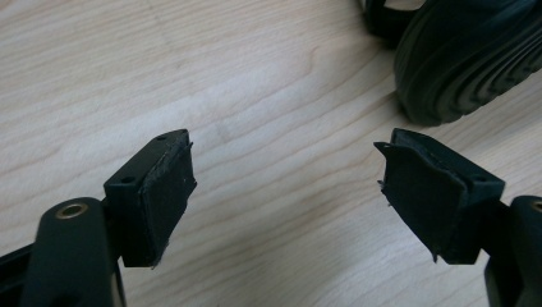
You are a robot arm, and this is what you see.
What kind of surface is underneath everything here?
It's a pale surface with a wood grain pattern.

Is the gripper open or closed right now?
The gripper is open, with a wide gap between its fingers.

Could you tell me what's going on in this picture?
Two black gripper fingers with rough-edged pads reach in from the lower left and right over a light wood-grain surface. At the top right, partly out of frame, is a dark object with curved ridges and a loop-like part beside it. Nothing is between the fingers.

ok so the point at x=33, y=188 and the point at x=427, y=150, which one is further away from the camera in this shot
The point at x=33, y=188 is more distant.

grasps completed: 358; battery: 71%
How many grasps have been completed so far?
358 grasps

the depth at the point @ x=469, y=60 in m?
Around 0.097 m.

